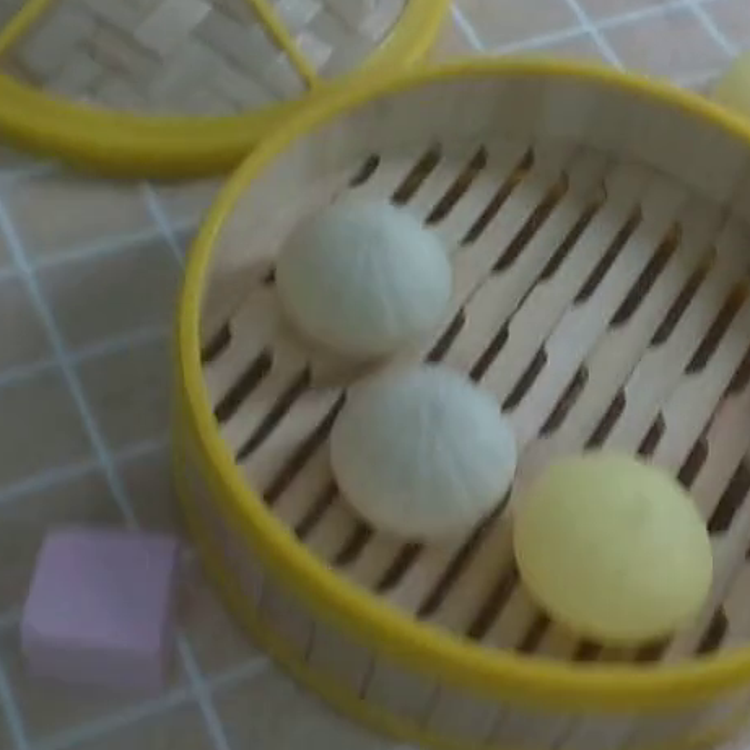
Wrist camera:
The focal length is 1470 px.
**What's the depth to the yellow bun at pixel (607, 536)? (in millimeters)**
381 millimeters

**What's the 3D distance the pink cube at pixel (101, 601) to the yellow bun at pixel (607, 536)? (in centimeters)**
13.2 centimeters

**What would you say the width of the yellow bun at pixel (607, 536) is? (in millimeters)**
52 millimeters

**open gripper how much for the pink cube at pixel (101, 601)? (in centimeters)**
3.7 centimeters

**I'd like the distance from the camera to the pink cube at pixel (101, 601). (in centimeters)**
37.9 centimeters

